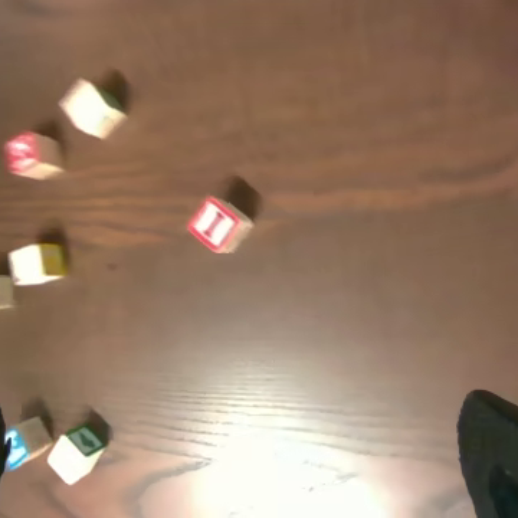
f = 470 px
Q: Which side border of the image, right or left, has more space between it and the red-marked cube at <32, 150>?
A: right
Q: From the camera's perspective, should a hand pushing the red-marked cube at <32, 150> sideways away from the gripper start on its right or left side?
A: right
